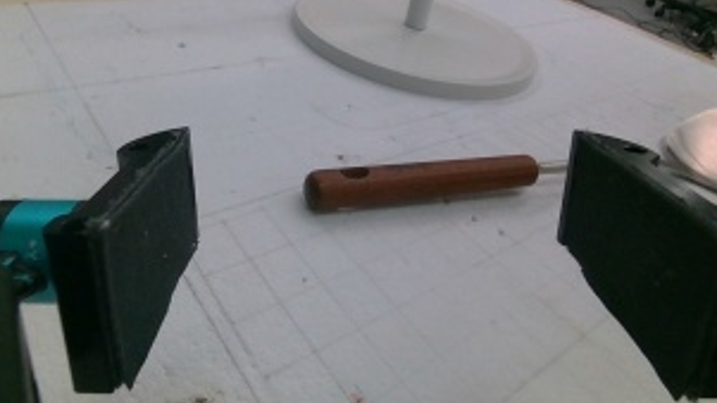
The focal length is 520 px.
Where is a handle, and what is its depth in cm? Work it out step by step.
Location: (420, 182)
Opposite edges: (433, 161), (437, 202)
Size in the image = √((437 − 433)² + (202 − 161)²) = 41 px
Physical size ≈ 2.0 cm
Depth = focal length × physical size / size in the image = 520 × 2.0 / 41 = 25.4 cm
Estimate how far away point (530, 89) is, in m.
0.404
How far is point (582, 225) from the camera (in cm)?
9.6
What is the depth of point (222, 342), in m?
0.177
